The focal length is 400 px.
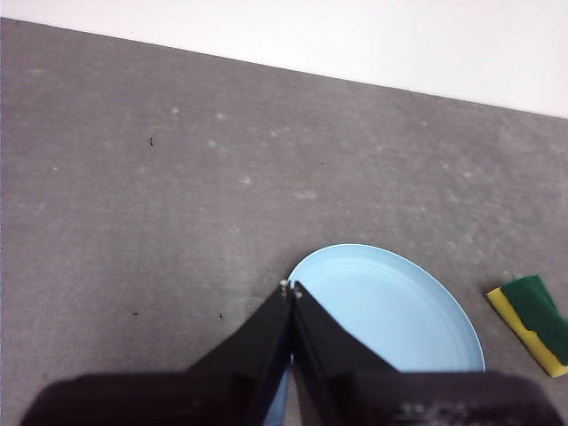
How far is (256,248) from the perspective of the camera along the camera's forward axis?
16.90 inches

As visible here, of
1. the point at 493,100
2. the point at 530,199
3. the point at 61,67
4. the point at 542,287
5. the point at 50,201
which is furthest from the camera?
the point at 493,100

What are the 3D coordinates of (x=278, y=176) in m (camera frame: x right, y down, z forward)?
(-0.017, -0.049, 0.526)

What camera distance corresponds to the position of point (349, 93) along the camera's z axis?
2.474ft

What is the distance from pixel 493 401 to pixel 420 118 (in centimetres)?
77.1

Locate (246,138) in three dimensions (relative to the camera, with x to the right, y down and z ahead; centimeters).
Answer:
(-6.3, -10.6, 56.5)

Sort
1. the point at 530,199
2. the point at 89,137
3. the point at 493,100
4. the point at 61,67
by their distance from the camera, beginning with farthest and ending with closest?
1. the point at 493,100
2. the point at 530,199
3. the point at 61,67
4. the point at 89,137

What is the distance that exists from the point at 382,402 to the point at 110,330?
0.324 meters

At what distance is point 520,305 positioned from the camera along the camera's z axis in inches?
17.22

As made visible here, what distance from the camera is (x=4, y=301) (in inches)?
12.58

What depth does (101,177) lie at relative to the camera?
1.438 feet

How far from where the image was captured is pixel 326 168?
1.865 ft

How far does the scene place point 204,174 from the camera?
48.9 centimetres

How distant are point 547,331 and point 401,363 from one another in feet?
0.538

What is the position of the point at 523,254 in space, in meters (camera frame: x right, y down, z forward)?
(0.317, 0.055, 0.553)

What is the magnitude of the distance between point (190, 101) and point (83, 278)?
32.7 centimetres

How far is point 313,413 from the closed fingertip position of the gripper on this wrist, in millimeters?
48

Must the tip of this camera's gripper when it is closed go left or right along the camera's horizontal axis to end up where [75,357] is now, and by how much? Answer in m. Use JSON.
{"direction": "left", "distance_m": 0.162}

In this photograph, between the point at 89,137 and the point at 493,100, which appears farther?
the point at 493,100

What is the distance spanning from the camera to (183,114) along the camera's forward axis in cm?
56.2

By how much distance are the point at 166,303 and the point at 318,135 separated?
14.45 inches

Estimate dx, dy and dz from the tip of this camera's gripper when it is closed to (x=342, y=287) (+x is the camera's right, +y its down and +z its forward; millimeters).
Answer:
(53, 50, 284)

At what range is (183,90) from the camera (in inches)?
23.79

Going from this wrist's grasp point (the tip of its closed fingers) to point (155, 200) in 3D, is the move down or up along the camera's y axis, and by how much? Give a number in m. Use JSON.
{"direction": "up", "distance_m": 0.042}

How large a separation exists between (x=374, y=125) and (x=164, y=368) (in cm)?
52.6

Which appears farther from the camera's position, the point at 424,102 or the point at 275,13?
the point at 424,102

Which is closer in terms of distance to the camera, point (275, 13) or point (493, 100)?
point (275, 13)
